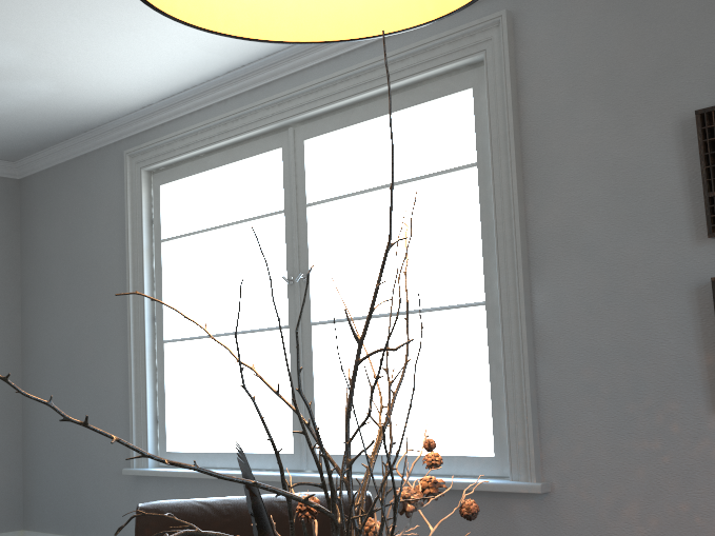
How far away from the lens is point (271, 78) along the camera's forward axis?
455 cm

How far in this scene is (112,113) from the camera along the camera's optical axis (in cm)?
521

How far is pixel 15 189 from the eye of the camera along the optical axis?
6.18 meters

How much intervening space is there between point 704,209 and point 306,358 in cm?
195

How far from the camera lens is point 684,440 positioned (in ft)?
10.0

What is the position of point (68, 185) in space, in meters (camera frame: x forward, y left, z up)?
(5.78, 1.79, 0.51)

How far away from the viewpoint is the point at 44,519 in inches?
226

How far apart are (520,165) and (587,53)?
0.46 meters

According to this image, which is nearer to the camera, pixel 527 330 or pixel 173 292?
pixel 527 330

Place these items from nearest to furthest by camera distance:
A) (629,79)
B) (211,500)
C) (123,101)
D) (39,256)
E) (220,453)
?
(211,500) < (629,79) < (220,453) < (123,101) < (39,256)

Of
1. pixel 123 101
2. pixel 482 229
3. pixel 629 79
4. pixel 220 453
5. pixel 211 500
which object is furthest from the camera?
pixel 123 101

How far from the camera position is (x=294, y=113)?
4.41m

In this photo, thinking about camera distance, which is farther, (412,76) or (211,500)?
(412,76)

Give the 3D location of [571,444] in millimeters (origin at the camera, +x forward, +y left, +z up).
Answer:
(3330, -764, -633)

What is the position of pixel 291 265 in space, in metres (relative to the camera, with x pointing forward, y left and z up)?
(4.43, 0.32, 0.01)

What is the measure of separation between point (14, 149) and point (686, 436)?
4428mm

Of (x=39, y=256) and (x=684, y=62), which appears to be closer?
(x=684, y=62)

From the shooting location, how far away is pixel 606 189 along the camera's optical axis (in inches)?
130

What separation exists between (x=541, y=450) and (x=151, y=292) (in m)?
2.59

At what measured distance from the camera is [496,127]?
363 cm

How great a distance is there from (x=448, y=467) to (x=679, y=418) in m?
1.01

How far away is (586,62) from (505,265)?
79 centimetres

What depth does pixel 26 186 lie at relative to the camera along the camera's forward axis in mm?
6146
